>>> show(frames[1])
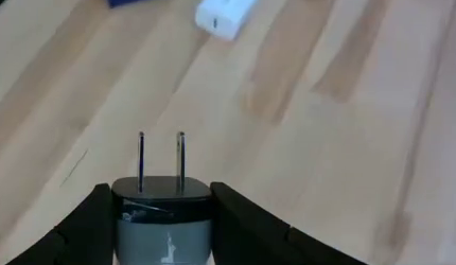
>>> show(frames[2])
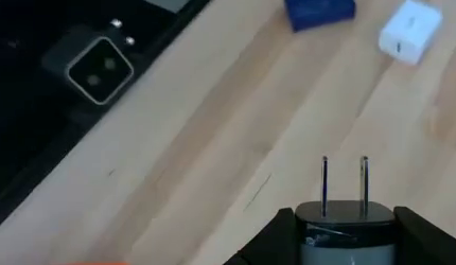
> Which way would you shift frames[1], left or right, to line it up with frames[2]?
right
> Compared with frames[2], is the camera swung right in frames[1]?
yes
